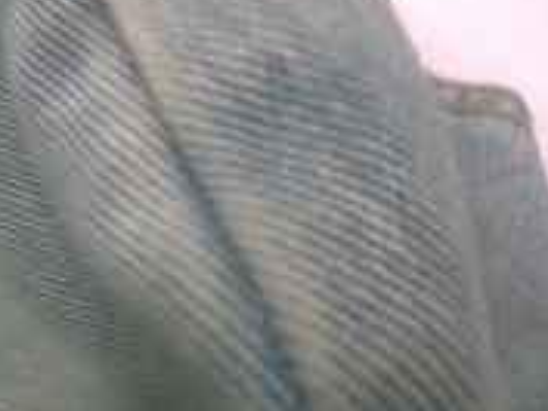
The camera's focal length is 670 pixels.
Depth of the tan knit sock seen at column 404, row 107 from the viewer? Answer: This photo doesn't show any tan knit sock.
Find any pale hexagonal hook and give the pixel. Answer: I'd need a view that shows the pale hexagonal hook, and this one doesn't.
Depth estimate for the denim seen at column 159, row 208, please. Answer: 5.9 centimeters
